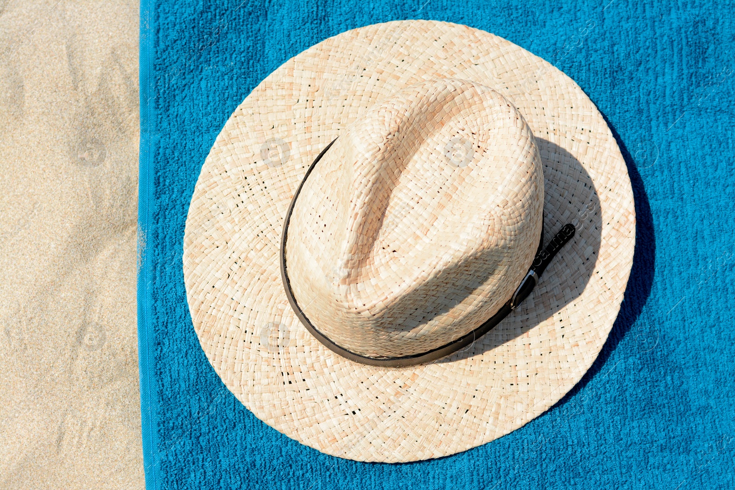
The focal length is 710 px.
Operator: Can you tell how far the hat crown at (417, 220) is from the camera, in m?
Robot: I'd estimate 0.48 m.
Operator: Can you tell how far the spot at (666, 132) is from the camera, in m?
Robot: I'd estimate 0.70 m.
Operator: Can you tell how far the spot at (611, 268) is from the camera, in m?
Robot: I'd estimate 0.57 m.
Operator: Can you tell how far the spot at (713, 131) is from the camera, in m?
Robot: I'd estimate 0.70 m.
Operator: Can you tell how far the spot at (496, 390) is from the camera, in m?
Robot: I'd estimate 0.57 m.
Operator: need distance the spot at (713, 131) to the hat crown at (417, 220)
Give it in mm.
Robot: About 387 mm.
